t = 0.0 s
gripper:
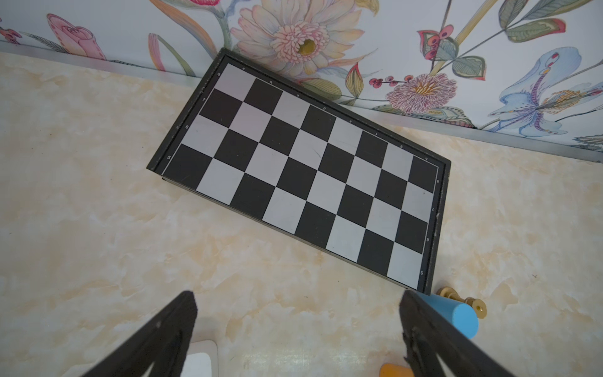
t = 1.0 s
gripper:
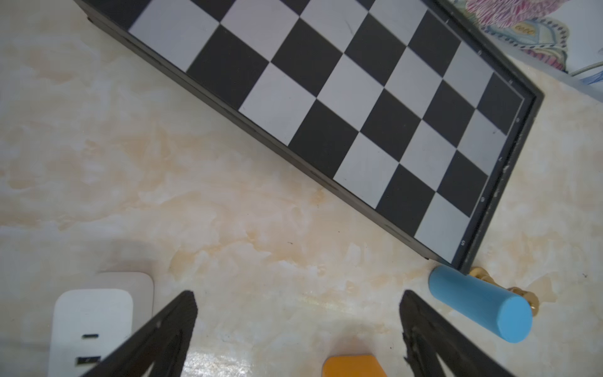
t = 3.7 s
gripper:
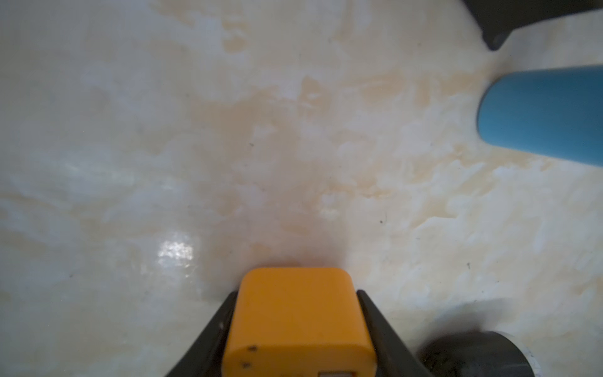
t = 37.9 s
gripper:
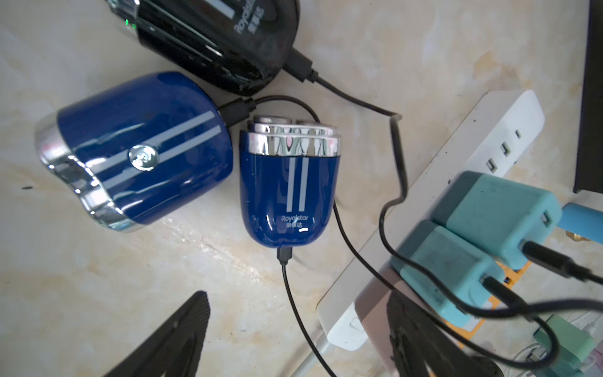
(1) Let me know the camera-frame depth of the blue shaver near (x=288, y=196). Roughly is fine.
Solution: Approximately 11 cm.
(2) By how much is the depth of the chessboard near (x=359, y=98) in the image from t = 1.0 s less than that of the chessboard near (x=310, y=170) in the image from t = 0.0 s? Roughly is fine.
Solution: 9 cm.
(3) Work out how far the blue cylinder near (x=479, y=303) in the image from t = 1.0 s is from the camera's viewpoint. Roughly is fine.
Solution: Approximately 15 cm.
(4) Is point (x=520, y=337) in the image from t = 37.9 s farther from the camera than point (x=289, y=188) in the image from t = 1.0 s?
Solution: Yep.
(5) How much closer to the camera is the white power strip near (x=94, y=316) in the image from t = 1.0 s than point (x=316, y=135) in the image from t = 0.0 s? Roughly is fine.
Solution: 13 cm.
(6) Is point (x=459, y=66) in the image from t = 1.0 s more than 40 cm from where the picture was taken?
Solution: Nope.
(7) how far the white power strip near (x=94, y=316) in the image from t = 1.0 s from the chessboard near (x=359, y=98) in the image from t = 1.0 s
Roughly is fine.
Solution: Approximately 20 cm.
